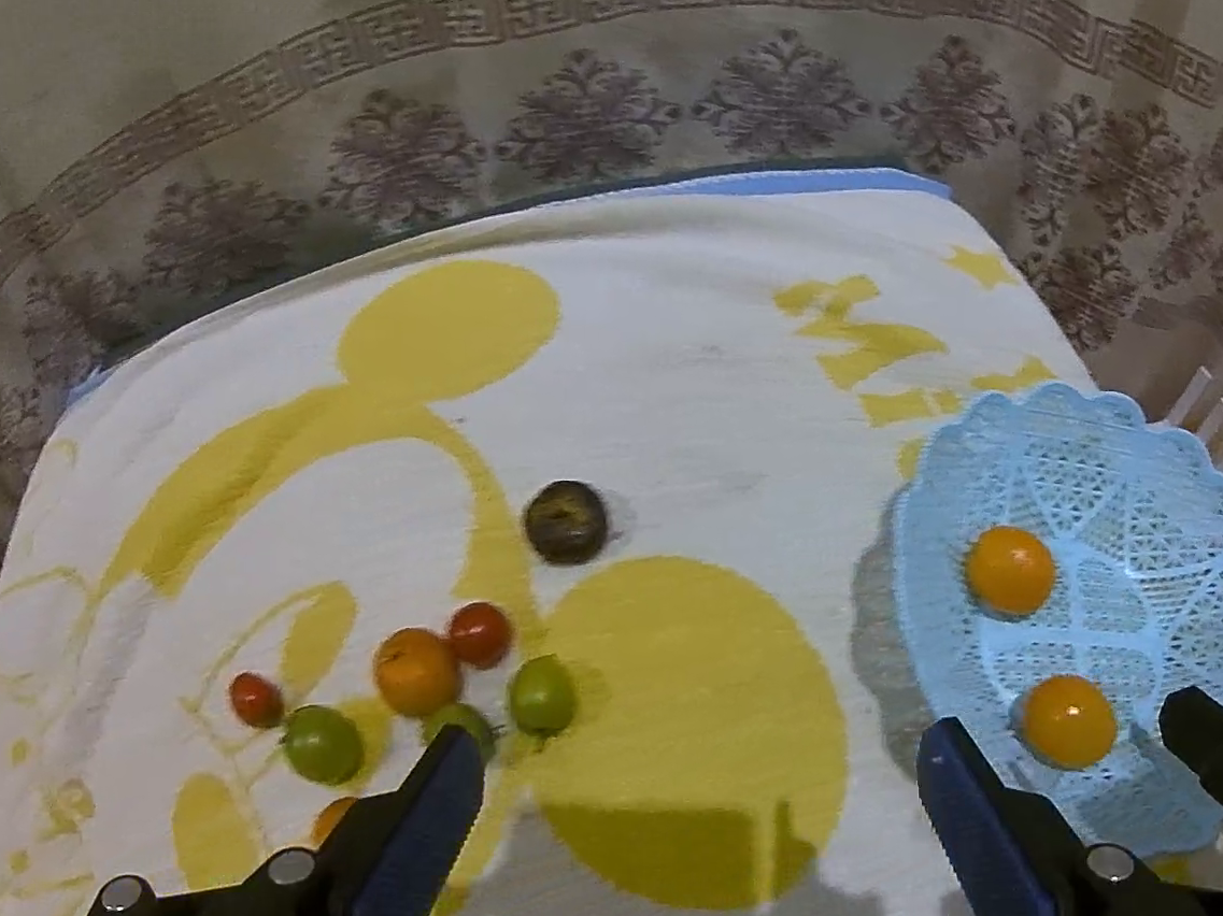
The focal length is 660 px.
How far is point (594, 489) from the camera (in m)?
0.302
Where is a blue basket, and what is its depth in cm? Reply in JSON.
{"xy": [1169, 597], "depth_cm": 27.1}
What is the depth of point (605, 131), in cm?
43.5
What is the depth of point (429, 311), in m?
0.387
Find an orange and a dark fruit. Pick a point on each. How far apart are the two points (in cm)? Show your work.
Orange: at (1008, 568), depth ~ 25.8 cm
Dark fruit: at (566, 525), depth ~ 28.7 cm
Gap across the image ~ 19.0 cm
Depth gap = 28.7 - 25.8 = 2.9 cm
Total distance = sqrt(gap across the image**2 + depth gap**2) = sqrt(19.0**2 + 2.9**2) = 19.2 cm
